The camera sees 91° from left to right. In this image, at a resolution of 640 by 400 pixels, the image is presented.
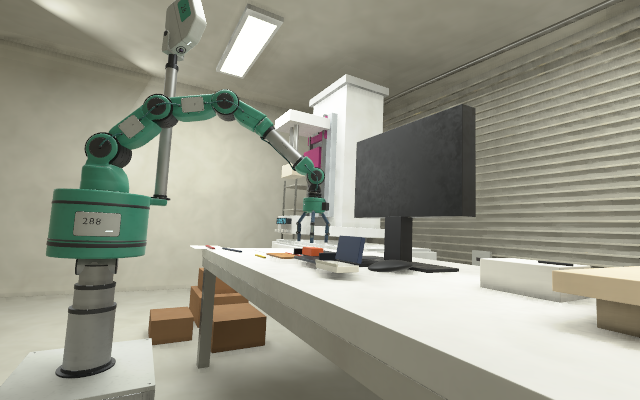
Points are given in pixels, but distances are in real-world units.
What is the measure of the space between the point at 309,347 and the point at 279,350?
0.785ft

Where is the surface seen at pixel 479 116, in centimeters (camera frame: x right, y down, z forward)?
(199.1, -104.2, 392.3)

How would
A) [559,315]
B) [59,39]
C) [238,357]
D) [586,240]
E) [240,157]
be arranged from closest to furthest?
1. [559,315]
2. [238,357]
3. [586,240]
4. [59,39]
5. [240,157]

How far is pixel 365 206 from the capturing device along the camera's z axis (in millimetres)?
1863

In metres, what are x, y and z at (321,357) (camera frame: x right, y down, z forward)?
(0.011, 1.136, 2.266)

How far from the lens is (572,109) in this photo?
3.061 metres

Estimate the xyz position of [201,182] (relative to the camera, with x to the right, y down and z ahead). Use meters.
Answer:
(-1.747, -0.258, 4.634)

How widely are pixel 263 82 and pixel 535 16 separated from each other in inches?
125.53

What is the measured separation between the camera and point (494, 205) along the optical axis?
3.626 meters

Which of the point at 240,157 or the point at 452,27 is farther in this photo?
the point at 240,157

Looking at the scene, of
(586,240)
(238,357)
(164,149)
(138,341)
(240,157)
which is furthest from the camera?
(240,157)

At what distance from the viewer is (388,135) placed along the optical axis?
1.737 m

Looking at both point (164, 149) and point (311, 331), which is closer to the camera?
point (311, 331)

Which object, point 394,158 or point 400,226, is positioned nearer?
point 400,226

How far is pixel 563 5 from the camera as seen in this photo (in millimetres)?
2735

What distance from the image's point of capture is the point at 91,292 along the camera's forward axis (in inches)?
49.06

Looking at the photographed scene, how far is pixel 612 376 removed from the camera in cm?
37.7

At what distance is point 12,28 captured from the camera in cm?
343.0

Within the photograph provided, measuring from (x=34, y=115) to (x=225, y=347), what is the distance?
3.714 metres

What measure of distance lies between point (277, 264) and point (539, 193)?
306.9cm

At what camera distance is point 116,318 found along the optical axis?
116.33 inches

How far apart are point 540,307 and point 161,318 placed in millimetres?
2514

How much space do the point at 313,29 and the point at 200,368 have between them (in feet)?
10.329
